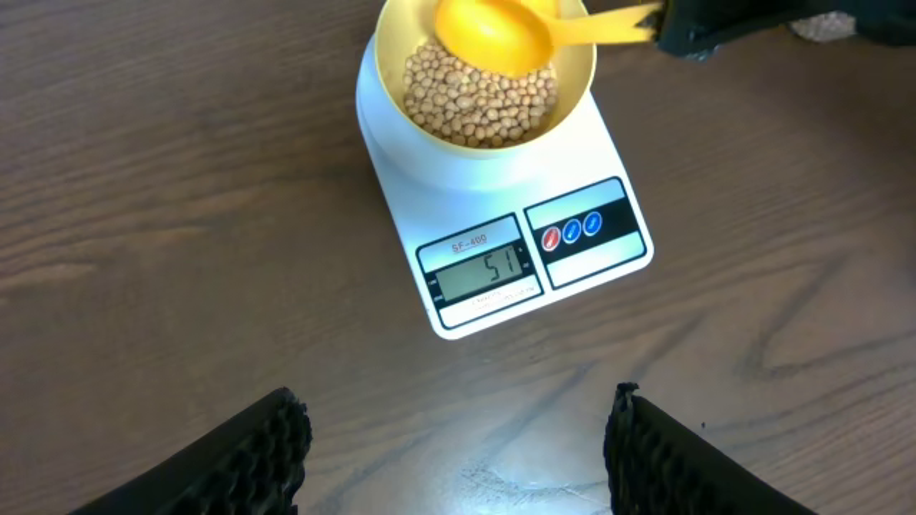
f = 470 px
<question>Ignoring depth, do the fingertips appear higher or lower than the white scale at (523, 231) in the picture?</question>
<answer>The fingertips are lower in the picture.</answer>
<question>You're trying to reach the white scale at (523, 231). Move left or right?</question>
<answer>From what I can see, right.</answer>
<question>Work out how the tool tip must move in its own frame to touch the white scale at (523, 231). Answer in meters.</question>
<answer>The gripper should go 0.039m right, 0.042m down and 0.202m forward.</answer>
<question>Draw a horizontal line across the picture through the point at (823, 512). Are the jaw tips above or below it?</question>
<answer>In the picture, the jaw tips are above the point at (823, 512).</answer>
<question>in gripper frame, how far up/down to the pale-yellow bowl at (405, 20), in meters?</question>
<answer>The gripper should go 0.078m up.</answer>
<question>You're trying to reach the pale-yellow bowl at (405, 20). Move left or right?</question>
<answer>From what I can see, left.</answer>
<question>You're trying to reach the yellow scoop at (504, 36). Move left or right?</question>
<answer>From what I can see, right.</answer>
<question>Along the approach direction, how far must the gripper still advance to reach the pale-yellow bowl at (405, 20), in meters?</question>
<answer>Approximately 0.222m.</answer>
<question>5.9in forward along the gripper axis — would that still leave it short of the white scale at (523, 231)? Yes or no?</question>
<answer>yes</answer>
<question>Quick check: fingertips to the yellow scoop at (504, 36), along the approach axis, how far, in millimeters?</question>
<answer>About 207mm.</answer>
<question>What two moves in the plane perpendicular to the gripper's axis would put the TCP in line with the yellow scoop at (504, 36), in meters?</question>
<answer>It's 0.023m right and 0.070m up.</answer>
